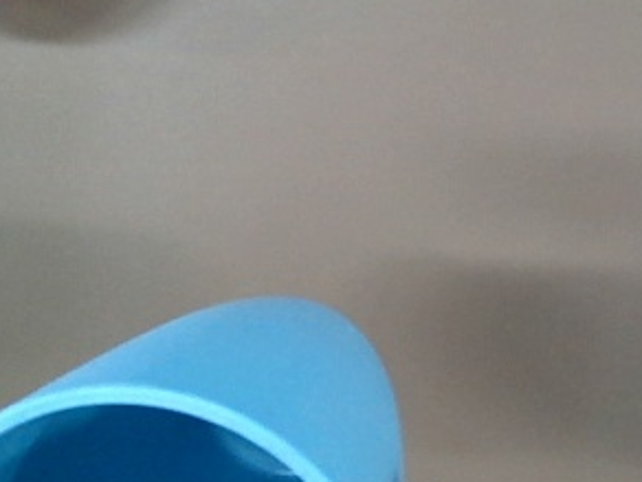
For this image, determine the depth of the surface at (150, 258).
37.5 cm
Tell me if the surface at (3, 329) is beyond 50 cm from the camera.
No
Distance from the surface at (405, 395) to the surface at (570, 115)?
13.9 cm
